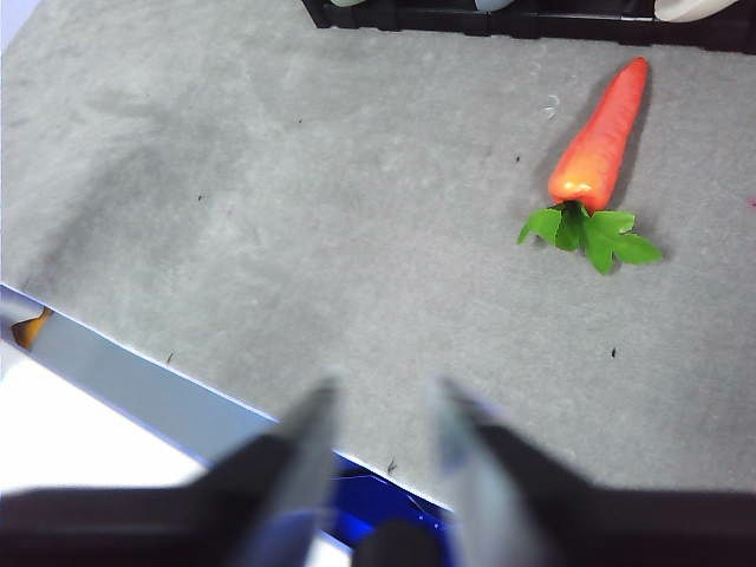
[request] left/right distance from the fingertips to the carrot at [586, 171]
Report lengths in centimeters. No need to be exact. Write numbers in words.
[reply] Thirteen centimetres right
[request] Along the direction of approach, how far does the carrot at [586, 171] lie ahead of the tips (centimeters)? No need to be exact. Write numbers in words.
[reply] Twenty-four centimetres
